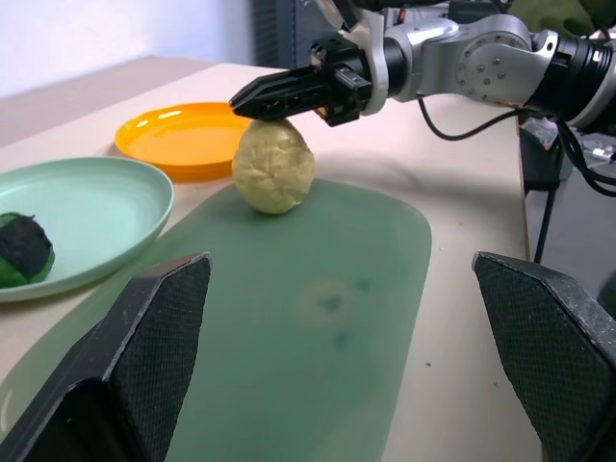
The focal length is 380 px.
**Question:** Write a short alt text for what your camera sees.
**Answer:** A robot arm's black gripper touches a round, pale yellow object on a table with colourful plates.

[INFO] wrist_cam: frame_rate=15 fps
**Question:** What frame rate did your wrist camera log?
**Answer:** 15 fps

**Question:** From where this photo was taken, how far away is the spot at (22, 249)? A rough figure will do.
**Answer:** 0.25 m

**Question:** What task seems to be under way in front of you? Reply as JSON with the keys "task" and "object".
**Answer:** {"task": "handling an object on a table with a robot gripper", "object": "round pale yellow item"}

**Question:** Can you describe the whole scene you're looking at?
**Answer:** Your two dark gripper fingers frame a pale table with a green mat on it. Beyond them, another robot arm has its black gripper at a round yellowish object near the mat's far edge. An orange plate and a pale green dish holding a dark green item sit to the left.

